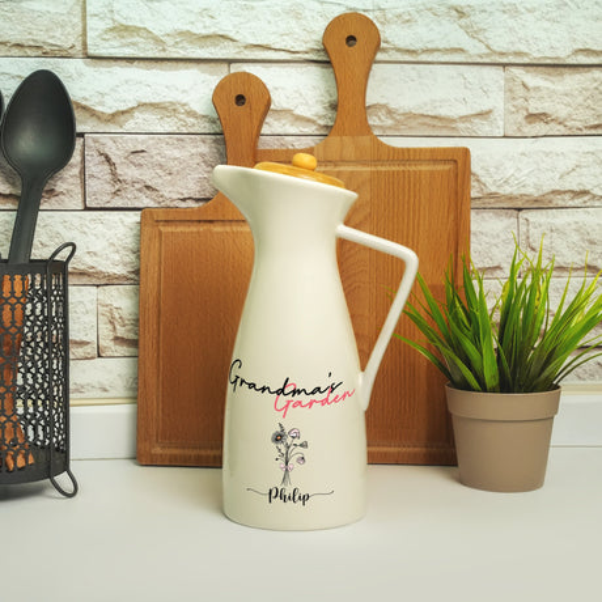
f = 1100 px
**Question:** depth from camera for the pitcher handle seen at [395, 302]
(in inches) Roughly is fine.
**Answer:** 32 in

**Question:** The yellow wooden lid is it farther from camera than the cutting board handle seen at [237, 131]?
**Answer:** no

**Question:** From the camera's viewpoint, is point [477, 26] closer in than the beige plant pot seen at [503, 437]?
**Answer:** no

**Question:** Which is closer to where the photo was taken from, point [471, 401] or point [555, 136]?
**Answer:** point [471, 401]

**Question:** how far apart the pitcher handle seen at [395, 302] and the beige plant pot seen at [503, 437]
(in inches) Roughly is fine.
**Answer:** 6 in

